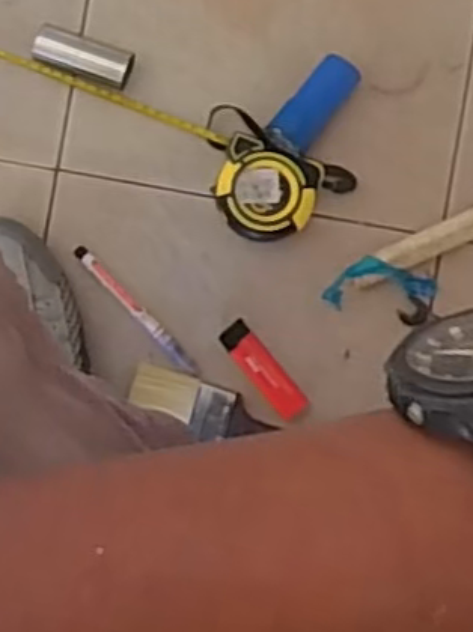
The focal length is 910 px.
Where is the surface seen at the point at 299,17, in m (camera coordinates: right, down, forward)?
(0.050, -0.234, 0.694)

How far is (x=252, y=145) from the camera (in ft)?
2.186

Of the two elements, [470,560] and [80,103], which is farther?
[80,103]

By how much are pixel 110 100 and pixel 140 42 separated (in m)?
0.051

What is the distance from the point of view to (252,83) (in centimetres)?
69.5

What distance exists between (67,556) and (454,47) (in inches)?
23.25

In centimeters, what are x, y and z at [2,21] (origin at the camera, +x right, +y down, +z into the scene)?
(-18.8, -23.6, 68.8)

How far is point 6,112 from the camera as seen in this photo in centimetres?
69.3

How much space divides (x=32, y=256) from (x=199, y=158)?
5.85 inches

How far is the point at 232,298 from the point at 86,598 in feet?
1.702

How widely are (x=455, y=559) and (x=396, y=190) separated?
1.708ft

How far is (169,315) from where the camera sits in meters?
0.709

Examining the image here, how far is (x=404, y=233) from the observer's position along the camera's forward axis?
70.3 cm

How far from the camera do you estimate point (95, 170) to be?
2.286ft

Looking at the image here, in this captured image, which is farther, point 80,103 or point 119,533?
point 80,103

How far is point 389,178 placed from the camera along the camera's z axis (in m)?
0.703

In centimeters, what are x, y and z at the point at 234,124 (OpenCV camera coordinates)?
(-0.2, -14.7, 68.2)

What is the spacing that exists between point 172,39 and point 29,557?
1.804ft

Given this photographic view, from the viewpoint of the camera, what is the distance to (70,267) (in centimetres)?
69.4

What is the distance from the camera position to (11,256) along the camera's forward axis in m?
0.656

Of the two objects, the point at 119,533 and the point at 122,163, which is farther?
the point at 122,163
